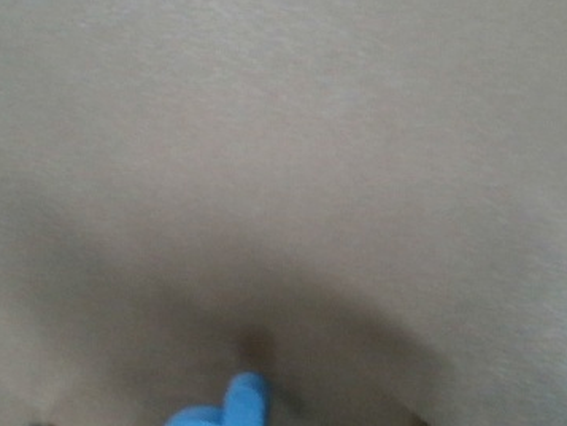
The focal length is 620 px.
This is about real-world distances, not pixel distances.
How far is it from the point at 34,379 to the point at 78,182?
0.049 metres

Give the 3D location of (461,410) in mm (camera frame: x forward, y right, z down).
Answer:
(144, 42, 46)

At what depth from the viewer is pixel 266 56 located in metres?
0.133

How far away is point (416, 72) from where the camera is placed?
0.134 metres

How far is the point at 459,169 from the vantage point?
0.447 feet

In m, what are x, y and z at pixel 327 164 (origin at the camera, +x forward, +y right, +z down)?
(0.136, 0.010, -0.011)

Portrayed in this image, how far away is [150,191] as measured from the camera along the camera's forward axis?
0.137 metres

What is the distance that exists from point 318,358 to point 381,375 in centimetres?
1.5

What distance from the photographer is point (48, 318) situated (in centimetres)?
14.1

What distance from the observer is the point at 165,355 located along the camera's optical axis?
0.467ft

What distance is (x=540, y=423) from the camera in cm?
14.4

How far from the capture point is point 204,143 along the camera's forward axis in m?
0.136

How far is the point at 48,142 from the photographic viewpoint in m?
0.136

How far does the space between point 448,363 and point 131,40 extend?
0.333 ft

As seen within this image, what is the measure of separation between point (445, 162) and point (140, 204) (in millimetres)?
68

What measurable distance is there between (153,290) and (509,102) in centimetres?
8.9

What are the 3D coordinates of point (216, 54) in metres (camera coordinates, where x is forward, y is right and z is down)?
(0.133, -0.014, -0.034)

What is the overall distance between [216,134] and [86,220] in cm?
3.5
